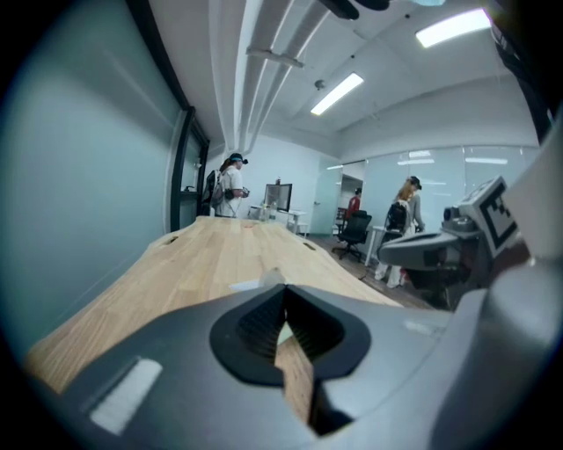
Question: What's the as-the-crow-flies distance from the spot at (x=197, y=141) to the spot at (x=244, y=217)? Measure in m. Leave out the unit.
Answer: 1.96

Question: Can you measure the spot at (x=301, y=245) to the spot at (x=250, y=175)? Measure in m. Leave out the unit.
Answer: 2.74

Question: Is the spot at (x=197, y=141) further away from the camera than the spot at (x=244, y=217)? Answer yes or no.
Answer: no

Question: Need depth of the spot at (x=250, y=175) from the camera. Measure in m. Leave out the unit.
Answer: 2.99

